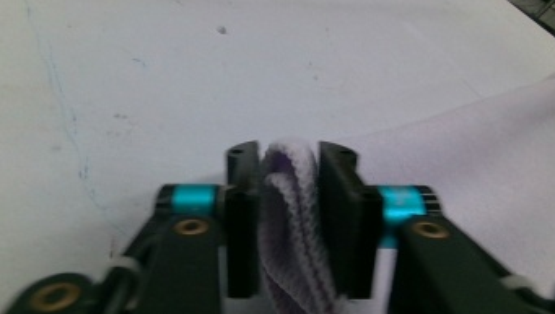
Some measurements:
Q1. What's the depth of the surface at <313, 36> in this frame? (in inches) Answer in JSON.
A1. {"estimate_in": 9.2}

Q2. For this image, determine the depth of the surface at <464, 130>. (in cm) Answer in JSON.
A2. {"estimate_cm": 22.3}

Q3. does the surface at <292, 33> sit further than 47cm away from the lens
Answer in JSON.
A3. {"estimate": false}

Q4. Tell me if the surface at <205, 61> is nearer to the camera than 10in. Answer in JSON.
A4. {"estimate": true}

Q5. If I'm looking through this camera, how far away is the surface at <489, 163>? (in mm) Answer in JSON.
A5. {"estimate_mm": 215}

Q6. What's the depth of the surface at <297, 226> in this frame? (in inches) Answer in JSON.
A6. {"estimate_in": 3.7}

